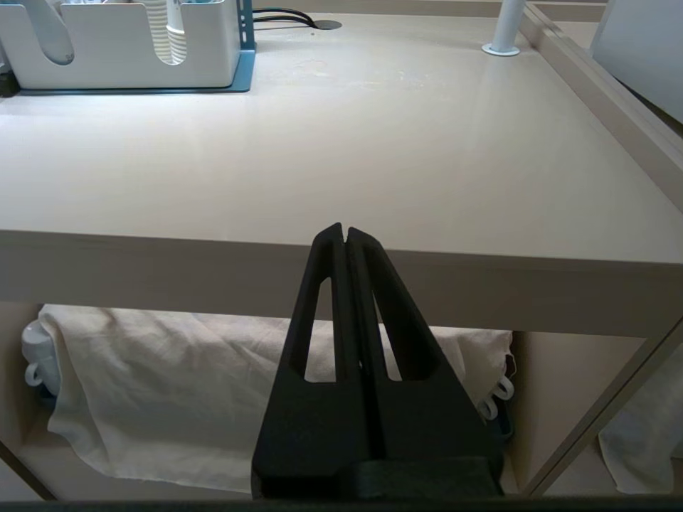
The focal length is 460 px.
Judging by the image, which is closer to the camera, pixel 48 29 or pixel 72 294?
pixel 72 294

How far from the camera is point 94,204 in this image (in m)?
0.40

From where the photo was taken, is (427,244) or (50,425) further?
(50,425)

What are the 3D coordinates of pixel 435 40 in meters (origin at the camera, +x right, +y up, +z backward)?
(0.150, 0.352, -0.782)

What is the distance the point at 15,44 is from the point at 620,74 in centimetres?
76.5

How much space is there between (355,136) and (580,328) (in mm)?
295

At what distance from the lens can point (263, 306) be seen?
429mm

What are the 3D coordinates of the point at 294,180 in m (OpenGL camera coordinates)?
(-0.047, 0.072, -0.447)

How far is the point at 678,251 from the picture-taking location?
0.40m

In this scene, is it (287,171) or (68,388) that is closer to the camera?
(287,171)

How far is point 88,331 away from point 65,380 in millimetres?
93

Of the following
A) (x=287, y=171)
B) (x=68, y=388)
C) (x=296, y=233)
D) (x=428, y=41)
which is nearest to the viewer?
(x=296, y=233)

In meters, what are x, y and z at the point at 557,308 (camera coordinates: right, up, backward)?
(0.188, -0.046, -0.427)

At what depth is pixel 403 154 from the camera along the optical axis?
1.624 ft

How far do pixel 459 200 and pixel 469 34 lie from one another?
505 millimetres

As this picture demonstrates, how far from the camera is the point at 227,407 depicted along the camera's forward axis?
720mm

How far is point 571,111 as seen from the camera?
0.59 metres

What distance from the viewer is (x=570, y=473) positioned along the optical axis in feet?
2.52

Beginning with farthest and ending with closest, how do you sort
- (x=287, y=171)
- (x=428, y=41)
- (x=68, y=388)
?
(x=428, y=41)
(x=68, y=388)
(x=287, y=171)

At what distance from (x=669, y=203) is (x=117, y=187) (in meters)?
0.51

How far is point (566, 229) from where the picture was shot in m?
0.41

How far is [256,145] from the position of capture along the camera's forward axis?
494 mm

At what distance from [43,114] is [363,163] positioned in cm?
38.6
